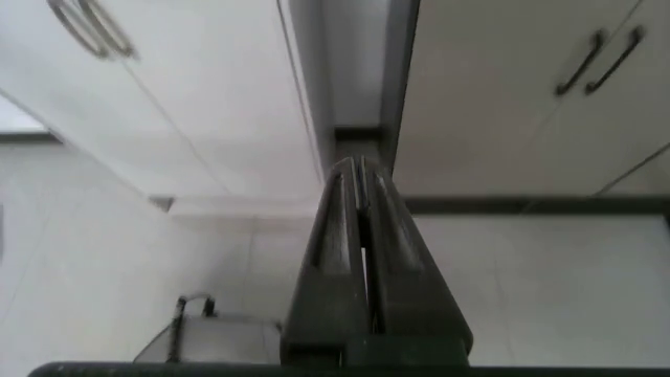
Please give distance of the spot at pixel <434, 96> from the spot at pixel <304, 204>. [m] Digits only. 0.626
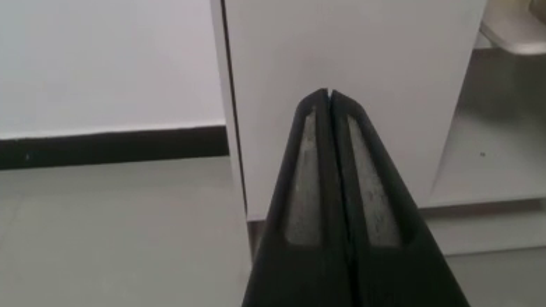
Please give distance of the spot at pixel <359, 31> from the spot at pixel <224, 77>. [m] Digits only. 0.159
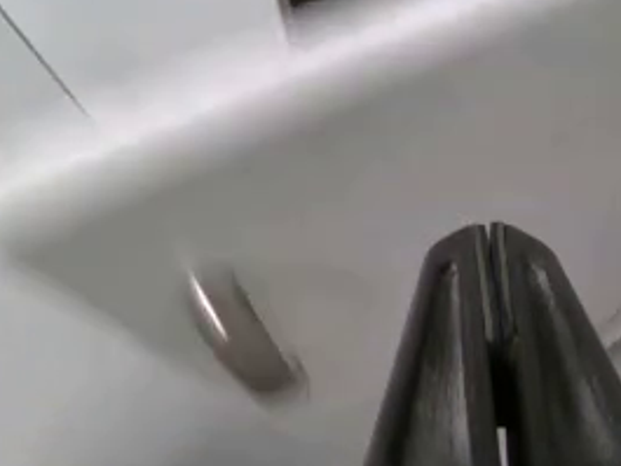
Please give distance of the spot at pixel <174, 420> from the spot at pixel <294, 443>. [m] Digits only. 0.159
